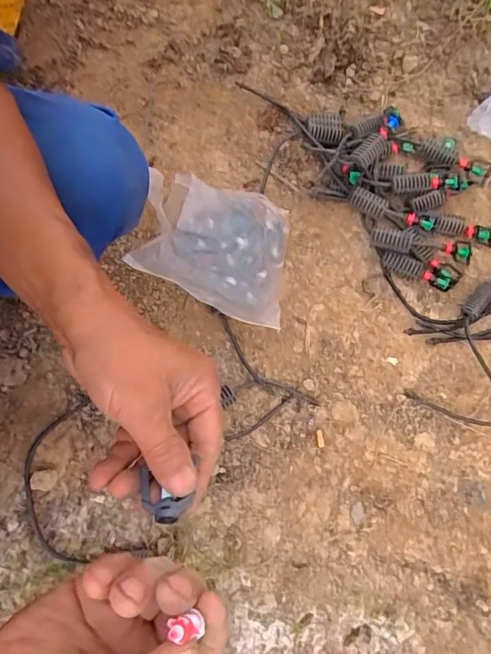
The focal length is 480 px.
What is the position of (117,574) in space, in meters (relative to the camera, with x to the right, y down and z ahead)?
(-0.059, 0.115, 0.222)

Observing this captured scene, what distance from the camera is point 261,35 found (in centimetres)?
75.7

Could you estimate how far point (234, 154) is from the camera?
745 mm

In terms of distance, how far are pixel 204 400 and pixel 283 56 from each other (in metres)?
0.680

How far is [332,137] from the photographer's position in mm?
715

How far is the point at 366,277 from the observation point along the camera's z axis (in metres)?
0.714

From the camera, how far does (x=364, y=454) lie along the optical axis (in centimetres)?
67.9

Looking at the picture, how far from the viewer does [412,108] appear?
77.0cm

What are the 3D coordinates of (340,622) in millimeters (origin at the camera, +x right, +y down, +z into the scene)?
(126, 394, 638)

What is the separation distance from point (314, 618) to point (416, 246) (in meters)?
0.534

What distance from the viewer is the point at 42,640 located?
23.2cm

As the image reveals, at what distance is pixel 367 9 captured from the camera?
76.2 centimetres

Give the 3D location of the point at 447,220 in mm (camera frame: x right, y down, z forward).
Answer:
(297, -157, 702)

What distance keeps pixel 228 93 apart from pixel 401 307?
426 mm

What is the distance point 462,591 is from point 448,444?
195mm

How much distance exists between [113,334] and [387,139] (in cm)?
60.0

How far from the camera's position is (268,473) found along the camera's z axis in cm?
67.7

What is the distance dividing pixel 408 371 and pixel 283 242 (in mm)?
263

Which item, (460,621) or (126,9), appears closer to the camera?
(460,621)

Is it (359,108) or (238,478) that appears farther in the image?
(359,108)

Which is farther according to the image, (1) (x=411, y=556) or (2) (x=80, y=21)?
(2) (x=80, y=21)
